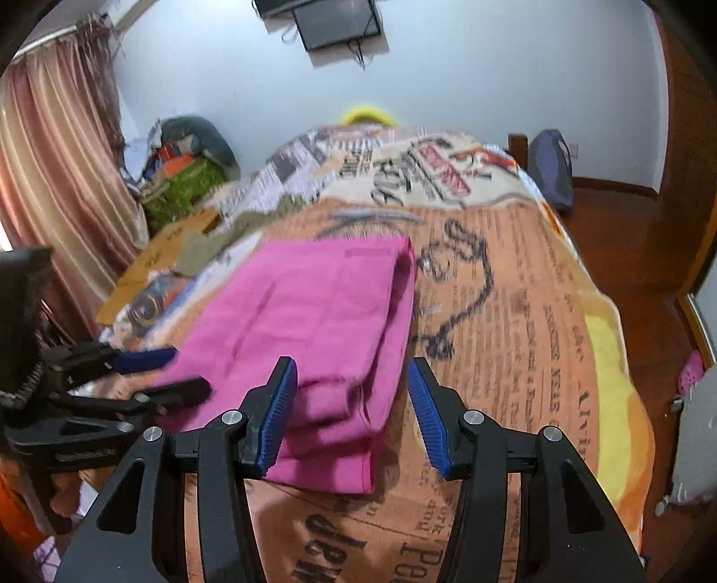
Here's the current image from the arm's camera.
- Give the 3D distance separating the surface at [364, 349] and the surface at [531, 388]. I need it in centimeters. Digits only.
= 14.1
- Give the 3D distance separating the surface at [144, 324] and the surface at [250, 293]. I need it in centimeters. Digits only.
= 36.4
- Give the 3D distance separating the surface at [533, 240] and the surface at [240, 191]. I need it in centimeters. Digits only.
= 108.1
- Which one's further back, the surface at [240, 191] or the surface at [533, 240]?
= surface at [240, 191]
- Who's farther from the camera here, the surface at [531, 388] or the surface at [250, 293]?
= surface at [250, 293]
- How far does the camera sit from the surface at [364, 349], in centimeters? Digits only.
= 15.0
